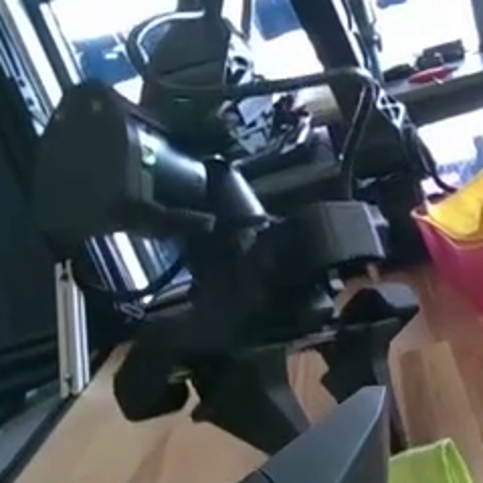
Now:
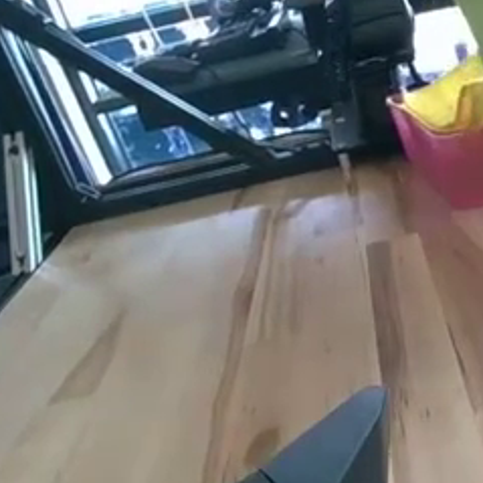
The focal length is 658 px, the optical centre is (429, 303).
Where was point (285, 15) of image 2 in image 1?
[311, 131]
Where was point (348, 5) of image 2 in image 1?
[366, 122]
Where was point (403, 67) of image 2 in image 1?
[424, 180]
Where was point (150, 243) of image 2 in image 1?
hidden
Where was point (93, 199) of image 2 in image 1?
[137, 318]
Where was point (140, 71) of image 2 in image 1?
hidden
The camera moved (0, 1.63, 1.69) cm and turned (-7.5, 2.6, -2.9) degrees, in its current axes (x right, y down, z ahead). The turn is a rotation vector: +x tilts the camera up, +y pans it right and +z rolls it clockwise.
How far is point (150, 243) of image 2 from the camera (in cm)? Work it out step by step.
In image 1: hidden, so can't triangulate
Depth: about 61.5 cm
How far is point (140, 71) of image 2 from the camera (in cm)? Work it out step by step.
In image 1: hidden, so can't triangulate
Depth: about 69.8 cm
